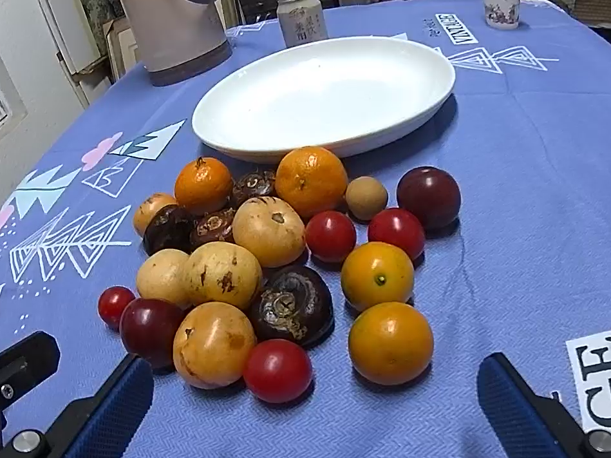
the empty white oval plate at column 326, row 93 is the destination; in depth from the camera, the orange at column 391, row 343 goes farther
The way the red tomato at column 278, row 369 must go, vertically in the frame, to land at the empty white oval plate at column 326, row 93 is up.
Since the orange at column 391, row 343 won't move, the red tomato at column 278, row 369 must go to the right in the image to meet it.
